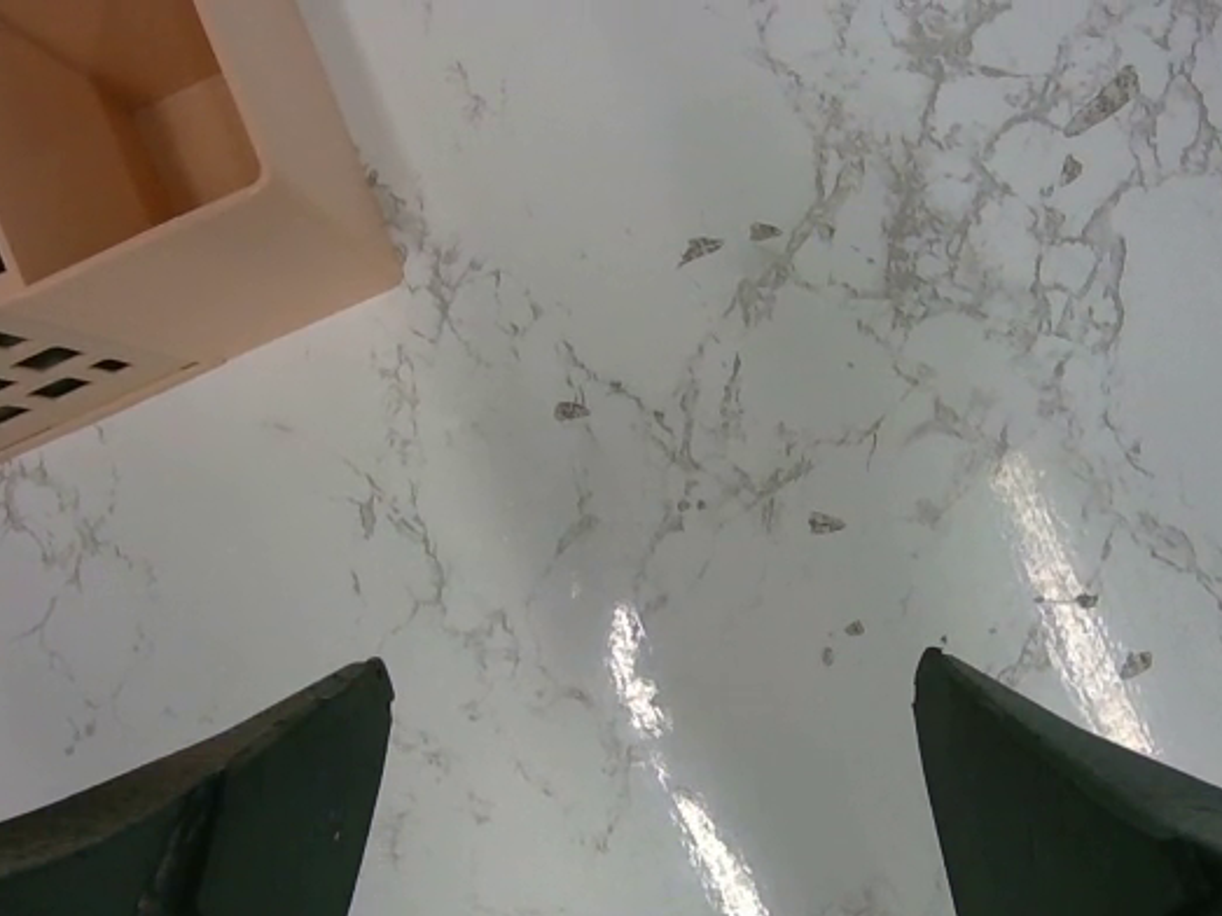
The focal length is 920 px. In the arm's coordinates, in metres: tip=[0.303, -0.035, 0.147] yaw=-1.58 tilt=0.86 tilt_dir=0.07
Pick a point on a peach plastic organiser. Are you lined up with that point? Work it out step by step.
Peach plastic organiser: pixel (160, 157)
Spot straight below the gripper: (694, 612)
Error right in the picture ~ -0.164 m
Error up in the picture ~ 0.142 m
Picture right, in the arm's axes = (cos(yaw), sin(yaw)) = (cos(-1.58), sin(-1.58)) = (-0.009, -1.000)
Picture up, in the arm's axes = (-sin(yaw), cos(yaw)) = (1.000, -0.009)
Move = error right * picture right + error up * picture up = -0.164 * (-0.009, -1.000) + 0.142 * (1.000, -0.009) = (0.143, 0.163) m
Target = tip + move = (0.303, -0.035) + (0.143, 0.163) = (0.446, 0.128) m
Distance to move = sqrt(0.143**2 + 0.163**2) = 0.217 m
Lined up (within 0.02 m)? 0.217 >= 0.02, so no
